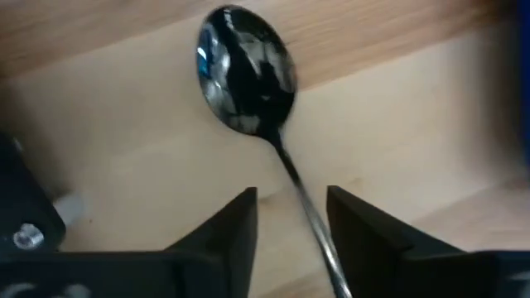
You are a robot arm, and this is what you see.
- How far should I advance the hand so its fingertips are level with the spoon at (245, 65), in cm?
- 2.4 centimeters
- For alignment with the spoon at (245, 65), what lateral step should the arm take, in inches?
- left 0.8 inches
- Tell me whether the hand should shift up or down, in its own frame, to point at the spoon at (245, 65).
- up
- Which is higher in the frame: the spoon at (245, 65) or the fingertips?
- the spoon at (245, 65)
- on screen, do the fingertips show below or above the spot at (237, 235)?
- above
